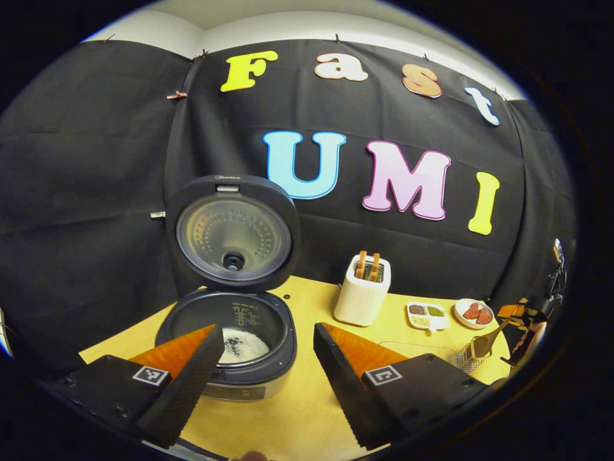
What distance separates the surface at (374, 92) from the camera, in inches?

25.3 inches.

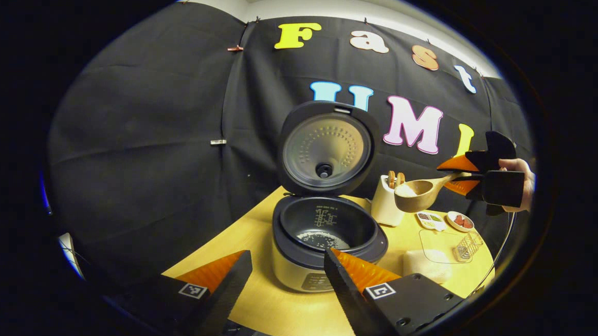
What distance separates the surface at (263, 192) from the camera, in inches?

38.9 inches.

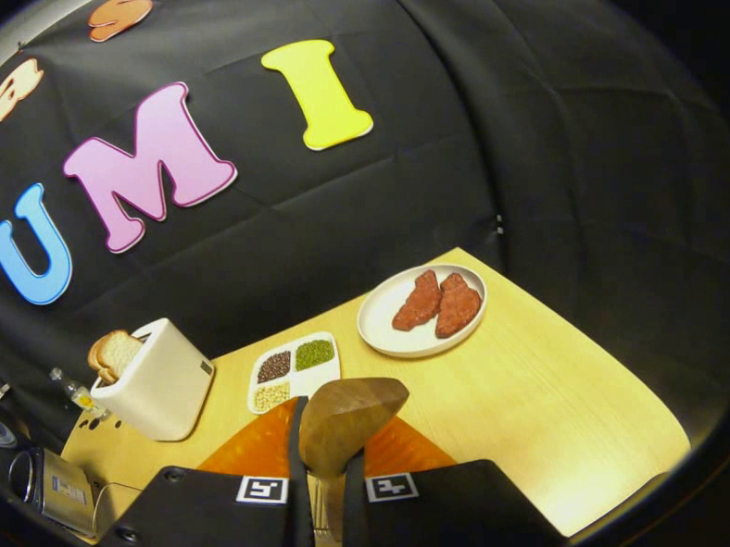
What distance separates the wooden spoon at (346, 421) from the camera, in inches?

3.1 inches.

